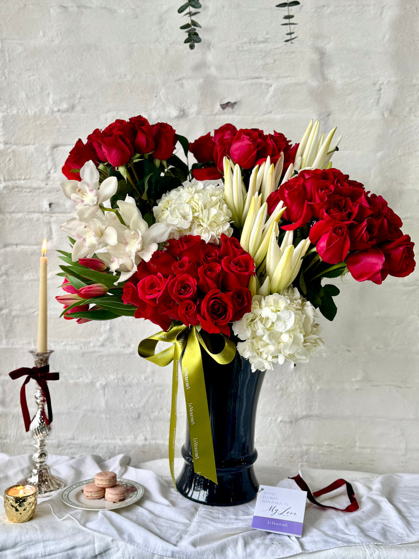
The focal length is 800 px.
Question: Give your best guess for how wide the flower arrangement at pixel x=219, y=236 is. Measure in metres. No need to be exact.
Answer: 0.6

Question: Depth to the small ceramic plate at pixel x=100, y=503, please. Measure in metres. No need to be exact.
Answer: 1.6

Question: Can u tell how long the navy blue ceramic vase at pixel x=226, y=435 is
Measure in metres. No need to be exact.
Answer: 0.3

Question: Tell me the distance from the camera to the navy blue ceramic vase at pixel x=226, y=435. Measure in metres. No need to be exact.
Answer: 1.6

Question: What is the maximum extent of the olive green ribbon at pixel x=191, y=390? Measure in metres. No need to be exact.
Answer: 0.3

